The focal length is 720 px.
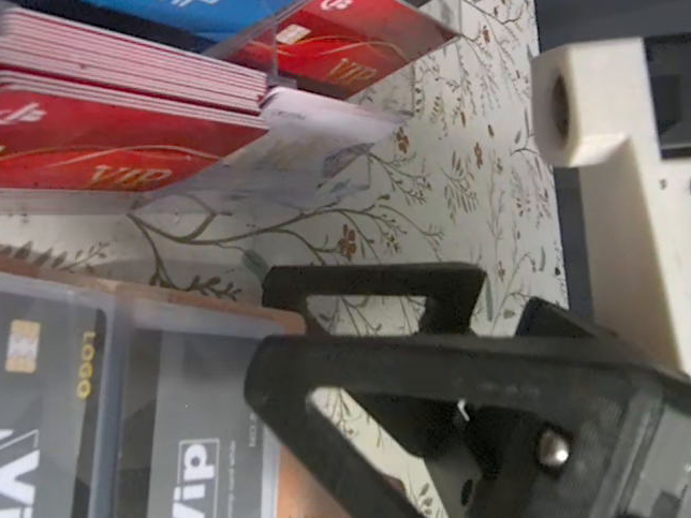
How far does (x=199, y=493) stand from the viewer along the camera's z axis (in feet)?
0.716

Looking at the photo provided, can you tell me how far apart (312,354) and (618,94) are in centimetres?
10.4

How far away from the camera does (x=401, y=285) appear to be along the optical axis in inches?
10.53

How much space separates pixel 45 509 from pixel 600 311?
15.8 cm

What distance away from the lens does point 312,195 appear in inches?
12.50

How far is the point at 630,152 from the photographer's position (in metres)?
0.201

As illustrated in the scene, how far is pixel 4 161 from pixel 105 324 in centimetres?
5.8

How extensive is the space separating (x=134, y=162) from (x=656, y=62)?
139mm

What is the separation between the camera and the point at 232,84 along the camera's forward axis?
0.594 feet

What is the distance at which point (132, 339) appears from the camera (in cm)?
20.1

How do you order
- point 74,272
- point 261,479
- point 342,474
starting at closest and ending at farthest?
point 342,474 → point 74,272 → point 261,479

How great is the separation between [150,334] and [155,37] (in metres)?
0.079

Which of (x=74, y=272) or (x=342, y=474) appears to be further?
(x=74, y=272)

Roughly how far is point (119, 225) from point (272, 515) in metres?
0.100

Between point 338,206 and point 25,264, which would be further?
point 338,206

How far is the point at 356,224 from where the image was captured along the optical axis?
0.353 metres

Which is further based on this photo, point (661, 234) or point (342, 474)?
point (661, 234)

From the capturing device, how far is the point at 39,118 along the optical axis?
0.136 m

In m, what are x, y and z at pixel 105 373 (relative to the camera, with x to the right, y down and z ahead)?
(-0.065, 0.028, 0.194)

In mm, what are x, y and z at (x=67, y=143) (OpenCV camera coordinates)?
(-63, -24, 153)

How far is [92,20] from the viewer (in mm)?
166

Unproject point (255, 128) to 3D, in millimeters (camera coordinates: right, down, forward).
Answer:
(-25, -33, 191)

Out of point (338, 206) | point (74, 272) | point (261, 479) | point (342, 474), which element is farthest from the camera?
point (338, 206)
